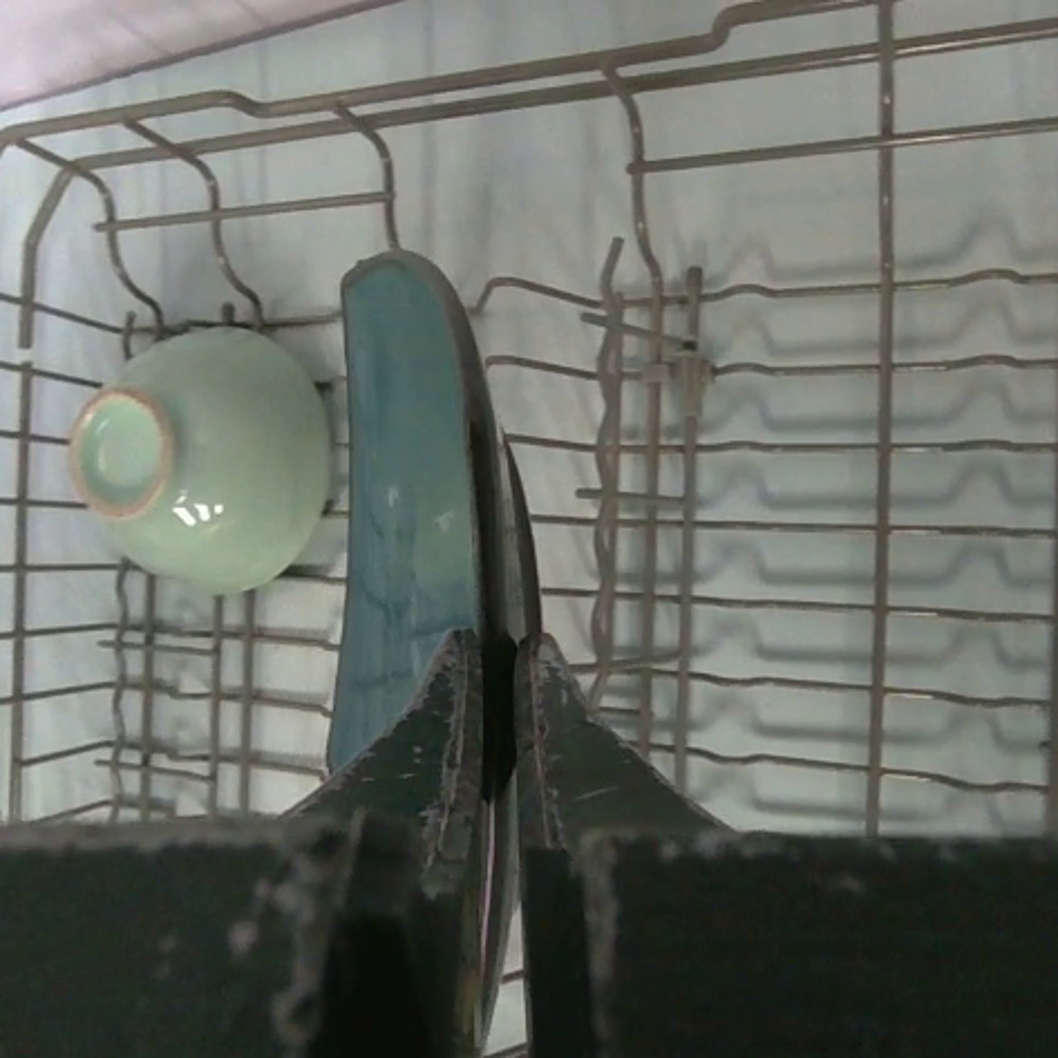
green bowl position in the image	209,457
